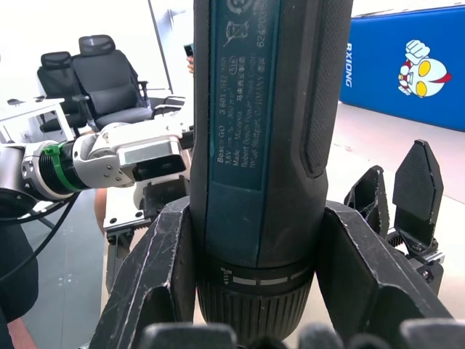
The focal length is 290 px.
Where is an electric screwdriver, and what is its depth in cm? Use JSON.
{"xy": [269, 58], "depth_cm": 5.6}
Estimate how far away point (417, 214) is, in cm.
17.0
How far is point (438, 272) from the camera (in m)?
0.163
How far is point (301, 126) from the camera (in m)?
0.060
